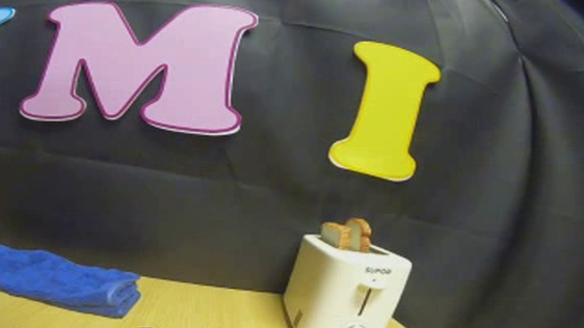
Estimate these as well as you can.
Question: Quick one: depth of the white toaster at (348, 296) (inches)?
Answer: 13.9

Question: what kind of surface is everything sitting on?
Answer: a light wood-look tabletop

Question: Estimate the distance between the camera and the folded blue towel at (44, 276). (Unit: inches)
Answer: 12.9

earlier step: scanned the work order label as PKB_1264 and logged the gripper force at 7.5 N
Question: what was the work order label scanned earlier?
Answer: the work order label was PKB_1264.

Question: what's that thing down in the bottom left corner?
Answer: it's a folded blue towel.

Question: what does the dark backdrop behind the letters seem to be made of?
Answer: it looks like a dark, slightly wrinkled fabric or sheet.

Question: How far away from the viewer does the spot at pixel (374, 310) sit (inches)?
Answer: 14.1

